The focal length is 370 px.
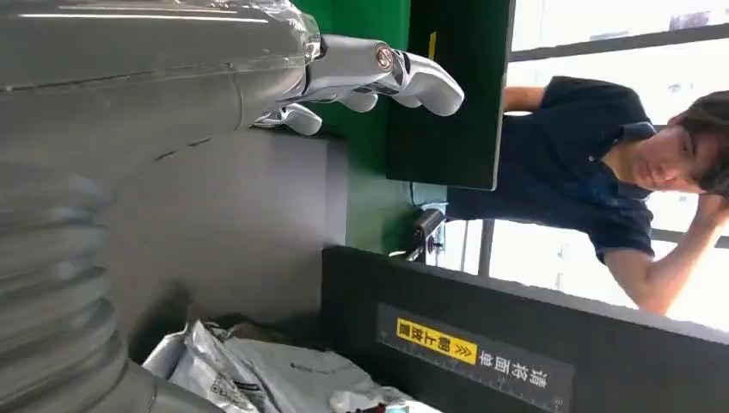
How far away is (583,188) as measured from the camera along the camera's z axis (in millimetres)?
757

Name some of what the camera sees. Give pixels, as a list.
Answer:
- parcel (266, 370)

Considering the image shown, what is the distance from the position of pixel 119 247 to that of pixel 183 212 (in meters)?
0.052

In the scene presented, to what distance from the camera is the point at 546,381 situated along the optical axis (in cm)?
29.3

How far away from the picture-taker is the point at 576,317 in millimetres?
283

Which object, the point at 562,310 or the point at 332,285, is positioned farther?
the point at 332,285

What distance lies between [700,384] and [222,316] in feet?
1.202

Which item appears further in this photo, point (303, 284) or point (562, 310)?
point (303, 284)

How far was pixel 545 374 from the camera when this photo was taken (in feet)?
0.963

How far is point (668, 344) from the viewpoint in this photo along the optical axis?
0.815 ft

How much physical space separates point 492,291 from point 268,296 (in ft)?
0.721

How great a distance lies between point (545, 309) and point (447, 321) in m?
0.088

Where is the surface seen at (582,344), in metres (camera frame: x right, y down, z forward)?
(0.162, 0.104, 0.279)

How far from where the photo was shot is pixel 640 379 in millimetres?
256

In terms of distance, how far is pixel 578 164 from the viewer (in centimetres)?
76.0

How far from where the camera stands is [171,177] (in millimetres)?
292

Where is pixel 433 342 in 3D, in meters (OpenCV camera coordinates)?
(0.060, 0.128, 0.353)
